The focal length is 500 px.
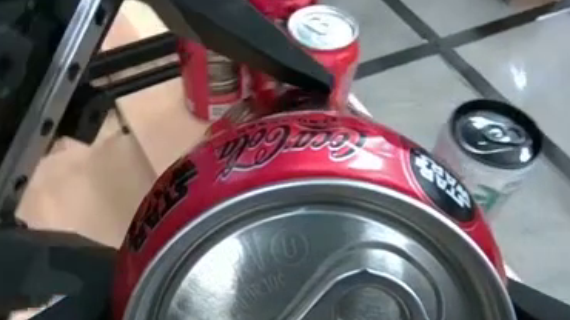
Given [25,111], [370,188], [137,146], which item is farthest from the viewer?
[137,146]

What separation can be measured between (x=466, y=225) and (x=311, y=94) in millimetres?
86

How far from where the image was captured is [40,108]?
15.2 centimetres

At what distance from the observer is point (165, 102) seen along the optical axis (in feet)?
1.670

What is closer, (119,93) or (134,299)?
(134,299)

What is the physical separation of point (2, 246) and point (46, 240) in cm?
1.3

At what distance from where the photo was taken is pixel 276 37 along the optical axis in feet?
0.475

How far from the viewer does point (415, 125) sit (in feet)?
5.689

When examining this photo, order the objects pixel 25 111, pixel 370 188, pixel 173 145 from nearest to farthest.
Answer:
pixel 370 188, pixel 25 111, pixel 173 145

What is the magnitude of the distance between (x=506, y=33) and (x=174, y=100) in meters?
1.926

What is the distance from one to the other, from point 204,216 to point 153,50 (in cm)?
57.0

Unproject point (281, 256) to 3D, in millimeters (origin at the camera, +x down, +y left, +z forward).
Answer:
(13, 1, 67)

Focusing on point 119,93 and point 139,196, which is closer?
point 139,196

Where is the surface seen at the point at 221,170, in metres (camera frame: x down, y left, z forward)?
(0.002, 0.009, 0.073)

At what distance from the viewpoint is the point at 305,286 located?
2.64 inches

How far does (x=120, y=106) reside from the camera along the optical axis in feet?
1.658

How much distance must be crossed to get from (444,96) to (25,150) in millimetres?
1822

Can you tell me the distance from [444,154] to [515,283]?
0.727ft

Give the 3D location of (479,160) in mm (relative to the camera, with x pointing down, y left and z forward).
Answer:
(1, -109, 288)

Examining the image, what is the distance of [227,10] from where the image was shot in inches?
5.67

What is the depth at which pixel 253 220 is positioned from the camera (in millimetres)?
67

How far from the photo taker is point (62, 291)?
136 millimetres
